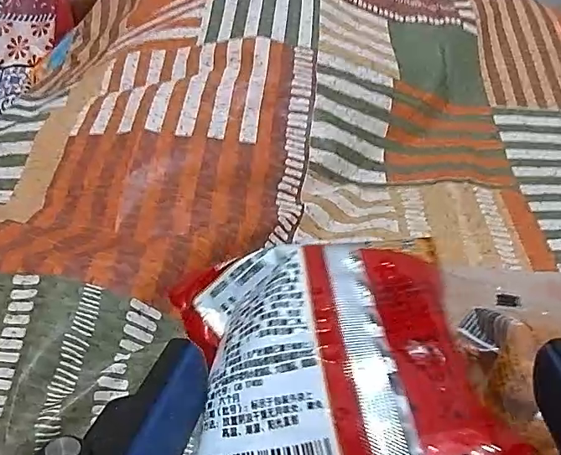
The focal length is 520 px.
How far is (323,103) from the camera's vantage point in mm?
410

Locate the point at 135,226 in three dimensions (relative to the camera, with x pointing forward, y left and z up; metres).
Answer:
(0.324, 0.094, 0.000)

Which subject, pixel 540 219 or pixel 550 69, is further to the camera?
pixel 550 69

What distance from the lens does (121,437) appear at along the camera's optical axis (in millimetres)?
81

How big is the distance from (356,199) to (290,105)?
9.1cm

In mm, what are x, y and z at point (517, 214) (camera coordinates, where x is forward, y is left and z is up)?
(381, -189, 9)

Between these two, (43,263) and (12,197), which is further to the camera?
(12,197)

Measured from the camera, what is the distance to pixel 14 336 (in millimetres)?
218

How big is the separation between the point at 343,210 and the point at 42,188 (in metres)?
0.22

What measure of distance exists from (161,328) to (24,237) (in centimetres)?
9.8

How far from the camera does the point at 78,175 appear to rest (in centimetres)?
35.1

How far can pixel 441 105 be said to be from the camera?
47.0 cm

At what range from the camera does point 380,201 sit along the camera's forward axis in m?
0.39

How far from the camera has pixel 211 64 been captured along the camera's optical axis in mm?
416

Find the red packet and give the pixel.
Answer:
(339,407)

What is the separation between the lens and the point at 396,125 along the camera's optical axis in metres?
0.44

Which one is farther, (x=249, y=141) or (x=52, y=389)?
(x=249, y=141)

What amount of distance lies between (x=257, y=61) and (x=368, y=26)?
14.9 cm
